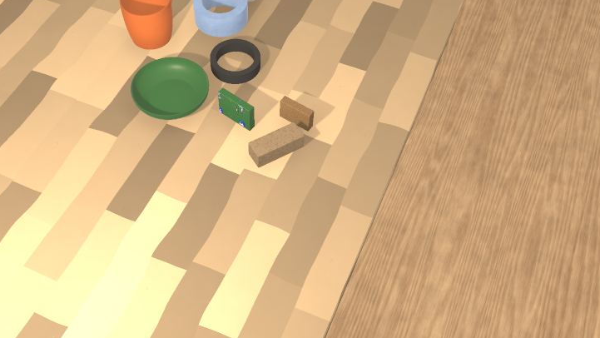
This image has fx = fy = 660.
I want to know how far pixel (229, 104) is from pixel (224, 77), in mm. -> 95
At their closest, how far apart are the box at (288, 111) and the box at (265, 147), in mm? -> 18
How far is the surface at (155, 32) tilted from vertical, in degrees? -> 4
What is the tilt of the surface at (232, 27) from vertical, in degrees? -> 0
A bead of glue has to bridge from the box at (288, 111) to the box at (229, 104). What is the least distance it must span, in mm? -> 53
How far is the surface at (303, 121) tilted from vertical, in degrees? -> 0
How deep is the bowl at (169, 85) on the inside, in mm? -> 31
